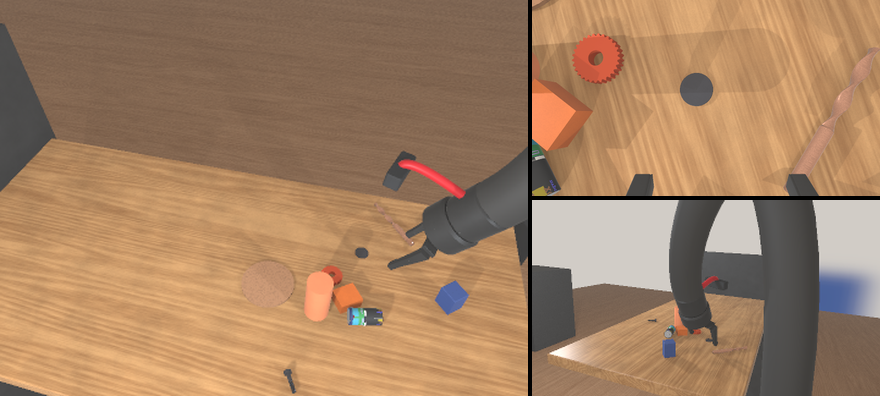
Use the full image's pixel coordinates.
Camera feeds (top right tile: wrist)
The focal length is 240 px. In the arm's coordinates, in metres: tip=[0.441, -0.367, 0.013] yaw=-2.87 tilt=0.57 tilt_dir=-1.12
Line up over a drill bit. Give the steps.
Drill bit: at (837, 110)
Where the gripper would land: (721, 168)
Error right in the picture ≈ 0.075 m
Error up in the picture ≈ 0.040 m
Picture right, in the arm's axes = (cos(yaw), sin(yaw)) = (cos(-2.87), sin(-2.87)) = (-0.963, -0.268)
Picture up, in the arm's axes = (-sin(yaw), cos(yaw)) = (0.268, -0.963)
Move = error right * picture right + error up * picture up = 0.075 * (-0.963, -0.268) + 0.040 * (0.268, -0.963) = (-0.062, -0.059) m
Goal = tip + move = (0.441, -0.367) + (-0.062, -0.059) = (0.379, -0.426) m
Length of the move = sqrt((-0.062)^2 + (-0.059)^2) = 0.086 m
Lined up to begin with (within 0.02 m)? 0.086 >= 0.02, so no
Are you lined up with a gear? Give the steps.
Gear: at (589, 54)
Where the gripper would land: (721, 168)
Error right in the picture ≈ -0.097 m
Error up in the picture ≈ 0.081 m
Picture right, in the arm's axes = (cos(yaw), sin(yaw)) = (cos(-2.87), sin(-2.87)) = (-0.963, -0.268)
Picture up, in the arm's axes = (-sin(yaw), cos(yaw)) = (0.268, -0.963)
Move = error right * picture right + error up * picture up = -0.097 * (-0.963, -0.268) + 0.081 * (0.268, -0.963) = (0.115, -0.052) m
Goal = tip + move = (0.441, -0.367) + (0.115, -0.052) = (0.556, -0.419) m
Length of the move = sqrt(0.115^2 + (-0.052)^2) = 0.126 m
Lined up (within 0.02 m)? 0.126 >= 0.02, so no
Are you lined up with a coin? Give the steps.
Coin: at (696, 89)
Where the gripper would land: (721, 168)
Error right in the picture ≈ -0.019 m
Error up in the picture ≈ 0.056 m
Picture right, in the arm's axes = (cos(yaw), sin(yaw)) = (cos(-2.87), sin(-2.87)) = (-0.963, -0.268)
Picture up, in the arm's axes = (-sin(yaw), cos(yaw)) = (0.268, -0.963)
Move = error right * picture right + error up * picture up = -0.019 * (-0.963, -0.268) + 0.056 * (0.268, -0.963) = (0.033, -0.049) m
Goal = tip + move = (0.441, -0.367) + (0.033, -0.049) = (0.474, -0.416) m
Length of the move = sqrt(0.033^2 + (-0.049)^2) = 0.059 m
Lined up (within 0.02 m)? 0.059 >= 0.02, so no
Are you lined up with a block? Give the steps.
Block: at (555, 115)
Where the gripper would land: (721, 168)
Error right in the picture ≈ -0.111 m
Error up in the picture ≈ 0.037 m
Picture right, in the arm's axes = (cos(yaw), sin(yaw)) = (cos(-2.87), sin(-2.87)) = (-0.963, -0.268)
Picture up, in the arm's axes = (-sin(yaw), cos(yaw)) = (0.268, -0.963)
Move = error right * picture right + error up * picture up = -0.111 * (-0.963, -0.268) + 0.037 * (0.268, -0.963) = (0.117, -0.006) m
Goal = tip + move = (0.441, -0.367) + (0.117, -0.006) = (0.558, -0.373) m
Length of the move = sqrt(0.117^2 + (-0.006)^2) = 0.117 m
Lined up (within 0.02 m)? 0.117 >= 0.02, so no
